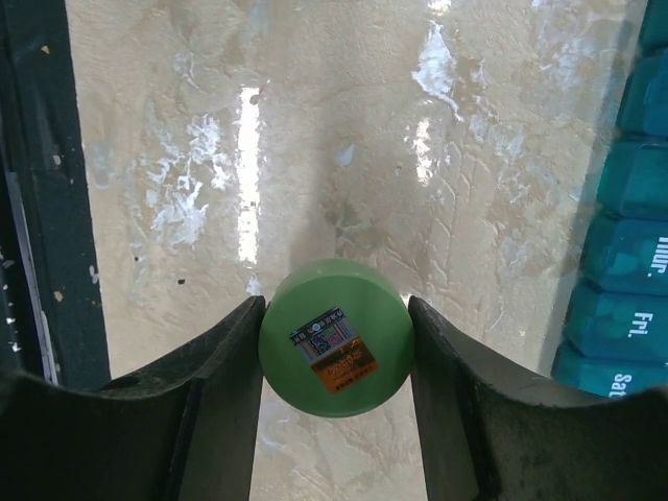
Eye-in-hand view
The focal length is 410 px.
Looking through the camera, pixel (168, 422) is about 5.6 cm away.
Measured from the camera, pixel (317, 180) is 16.8 cm away.
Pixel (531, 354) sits 19.0 cm from the camera.
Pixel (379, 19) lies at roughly 15.0 cm from the camera.
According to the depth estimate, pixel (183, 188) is 17.1 cm from the camera.
